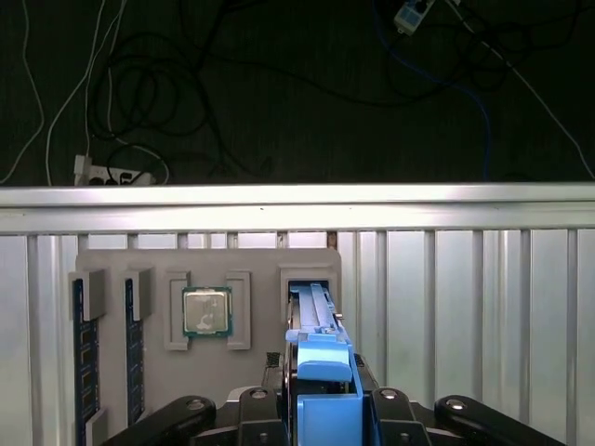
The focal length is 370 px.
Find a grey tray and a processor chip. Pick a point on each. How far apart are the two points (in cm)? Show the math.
Grey tray: at (250, 266), depth: about 28.8 cm
Processor chip: at (207, 312), depth: about 27.6 cm
Offset in the image plane: about 4.6 cm
Depth offset = 28.8 - 27.6 = 1.2 cm
Total distance = sqrt(offset in the image plane^2 + depth offset^2) = sqrt(4.6^2 + 1.2^2) = 4.8 cm
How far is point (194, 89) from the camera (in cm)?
112.2
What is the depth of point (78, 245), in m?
0.293
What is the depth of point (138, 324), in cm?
27.8
